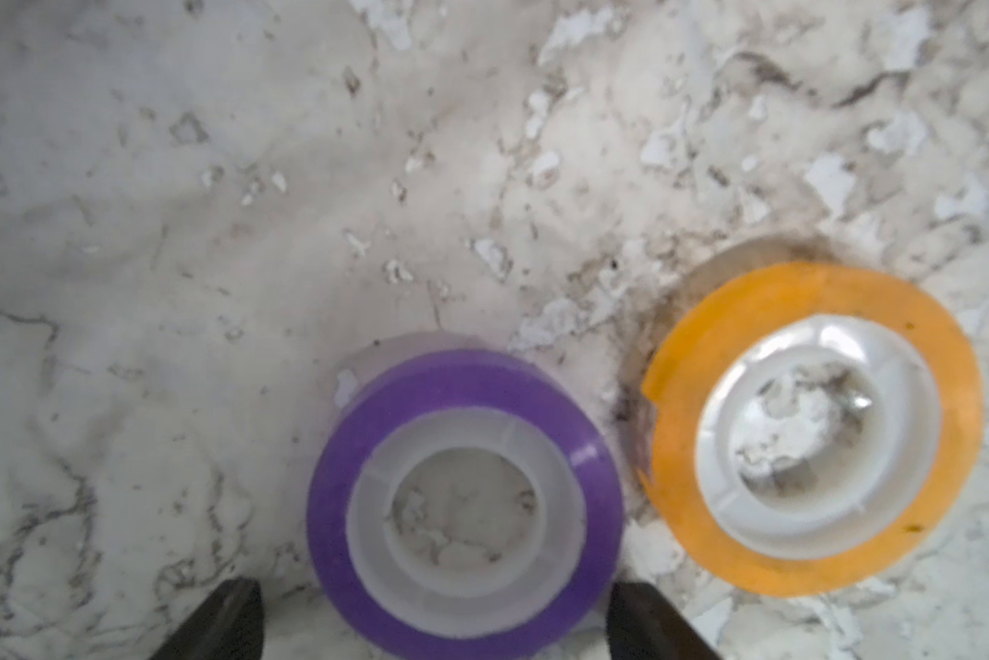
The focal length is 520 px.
* **the purple roll at x=464, y=397 span across:** 5.2 cm
* **sensor-to-purple roll at x=464, y=397 distance:** 8.2 cm
